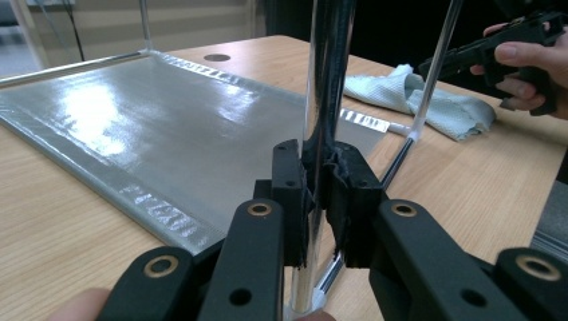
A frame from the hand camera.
- How far from the camera would you say the spot at (44, 56) is? No need to be exact.
- 129 centimeters
- If you measured straight from the spot at (354, 216) to the spot at (149, 190) with a ruler, what would you get? No need to be exact.
- 20 centimeters
- hey which is further back, the spot at (90, 44) or the spot at (354, 216)
- the spot at (90, 44)
